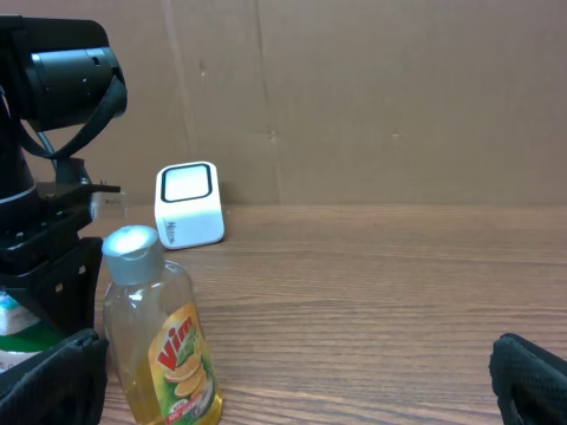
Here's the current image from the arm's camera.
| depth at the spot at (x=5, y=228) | 10.0 inches |
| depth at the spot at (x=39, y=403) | 2.8 inches |
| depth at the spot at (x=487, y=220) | 21.0 inches |
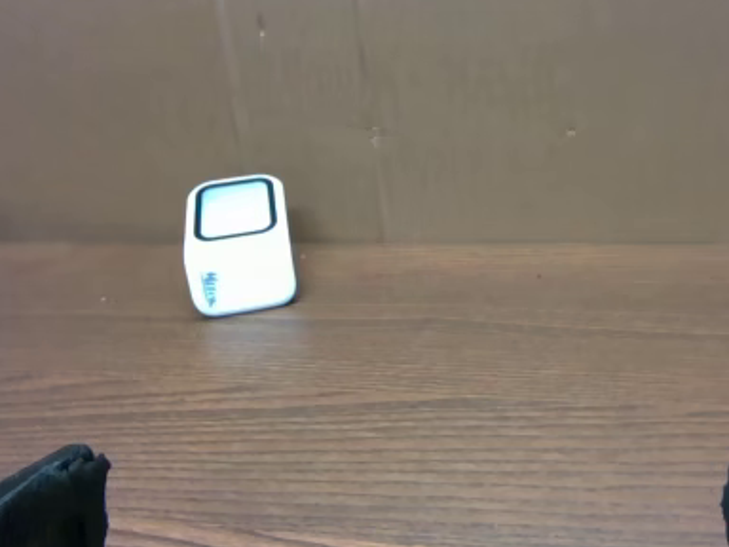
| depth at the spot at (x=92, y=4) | 25.3 inches |
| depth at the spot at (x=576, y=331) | 18.2 inches |
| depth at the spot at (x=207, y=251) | 21.3 inches |
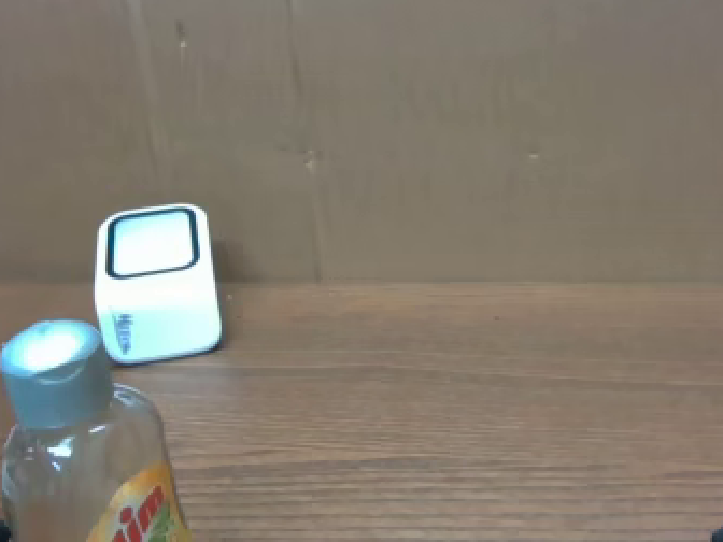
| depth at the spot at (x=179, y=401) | 19.2 inches |
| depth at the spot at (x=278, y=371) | 20.3 inches |
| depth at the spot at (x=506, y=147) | 22.9 inches |
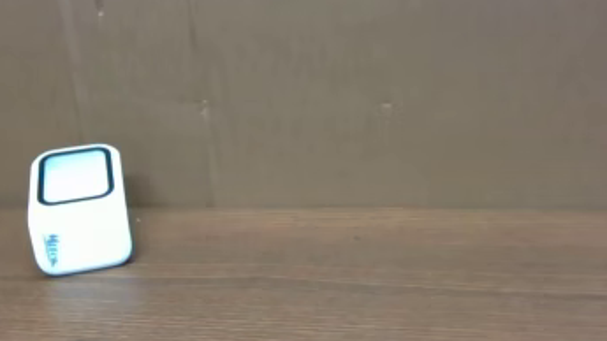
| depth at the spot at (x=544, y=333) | 16.4 inches |
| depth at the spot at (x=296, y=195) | 25.3 inches |
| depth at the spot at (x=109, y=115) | 25.0 inches |
